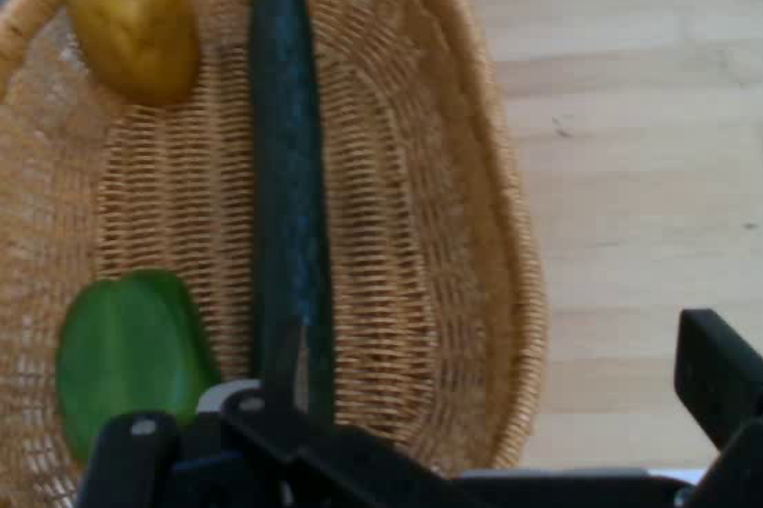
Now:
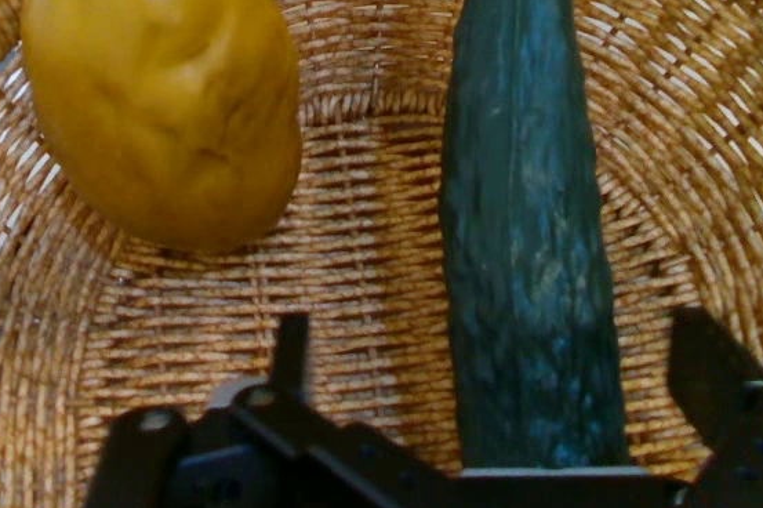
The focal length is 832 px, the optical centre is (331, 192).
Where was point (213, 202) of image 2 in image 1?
[152, 69]
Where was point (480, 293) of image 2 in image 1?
[257, 93]
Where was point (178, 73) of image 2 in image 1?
[129, 3]
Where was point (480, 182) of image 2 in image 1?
[258, 47]
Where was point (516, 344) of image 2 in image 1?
[269, 111]
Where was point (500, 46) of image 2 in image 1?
out of view
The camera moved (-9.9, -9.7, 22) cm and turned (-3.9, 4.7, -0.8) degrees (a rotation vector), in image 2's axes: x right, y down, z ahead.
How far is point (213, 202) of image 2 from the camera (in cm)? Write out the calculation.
In image 1: (152, 69)
Lens distortion: small
Without the rotation = (152, 69) rotated by (3.9, -4.7, 0.8) degrees = (79, 4)
Shift in y = 4 - 202 = -198 px
Pixels from centre = 4 - 192 = -188 px
Depth = (focal length · move down - pixels from centre · move ahead) / shift = (832 · (-9.7) - (-188) · 22) / (-198) = (-8070.4 - (-4136)) / (-198) = -3934.4 / (-198) = 19.9 cm
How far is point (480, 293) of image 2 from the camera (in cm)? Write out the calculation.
In image 1: (257, 93)
Lens distortion: small
Without the rotation = (257, 93) rotated by (3.9, -4.7, 0.8) degrees = (188, 32)
Shift in x = 188 - 480 = -292 px
Pixels from centre = 188 - 331 = -143 px
Depth = (focal length · move right - pixels from centre · move ahead) / shift = (832 · (-9.9) - (-143) · 22) / (-292) = (-8236.8 - (-3146)) / (-292) = -5090.8 / (-292) = 17.4 cm
